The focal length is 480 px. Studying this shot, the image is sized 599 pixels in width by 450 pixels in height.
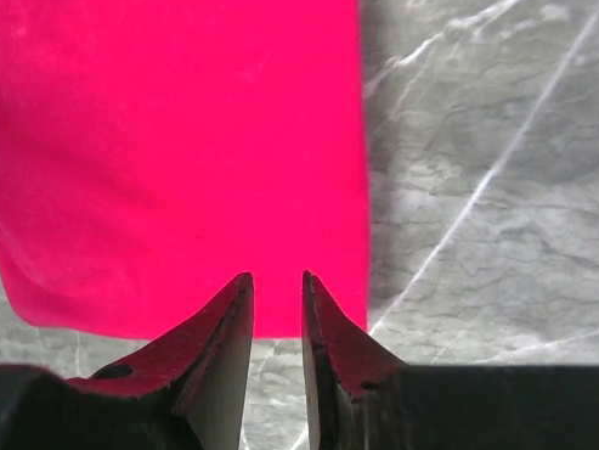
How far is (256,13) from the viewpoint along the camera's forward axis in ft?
0.563

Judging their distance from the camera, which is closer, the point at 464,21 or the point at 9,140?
the point at 464,21

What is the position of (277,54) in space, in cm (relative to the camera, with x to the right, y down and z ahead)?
(-0.8, -6.4, 17.8)

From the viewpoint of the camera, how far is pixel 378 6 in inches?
6.83

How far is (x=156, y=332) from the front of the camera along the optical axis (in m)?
0.268

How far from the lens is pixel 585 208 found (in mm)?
188

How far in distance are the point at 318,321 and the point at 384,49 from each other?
11.9 centimetres

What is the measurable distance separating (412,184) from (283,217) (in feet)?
0.190

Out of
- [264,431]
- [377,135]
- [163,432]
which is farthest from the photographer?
[264,431]

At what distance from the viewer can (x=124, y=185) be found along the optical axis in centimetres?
22.1

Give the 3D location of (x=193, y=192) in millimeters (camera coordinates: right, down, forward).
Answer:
(-48, -15, 216)

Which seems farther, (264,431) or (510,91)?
(264,431)

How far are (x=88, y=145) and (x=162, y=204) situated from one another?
42mm

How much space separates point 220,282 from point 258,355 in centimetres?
5.7

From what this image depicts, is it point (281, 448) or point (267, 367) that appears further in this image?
point (281, 448)

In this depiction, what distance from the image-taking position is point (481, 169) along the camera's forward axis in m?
0.191

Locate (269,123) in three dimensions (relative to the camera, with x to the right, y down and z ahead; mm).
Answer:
(-12, -41, 193)

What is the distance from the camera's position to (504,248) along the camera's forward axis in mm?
204

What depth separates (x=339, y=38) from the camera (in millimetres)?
175

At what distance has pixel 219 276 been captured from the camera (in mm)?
239

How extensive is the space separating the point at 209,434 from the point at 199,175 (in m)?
0.138

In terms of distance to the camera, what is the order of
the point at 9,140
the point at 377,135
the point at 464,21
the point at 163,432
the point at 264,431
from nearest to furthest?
1. the point at 163,432
2. the point at 464,21
3. the point at 377,135
4. the point at 9,140
5. the point at 264,431

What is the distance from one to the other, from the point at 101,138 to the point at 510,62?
169 mm
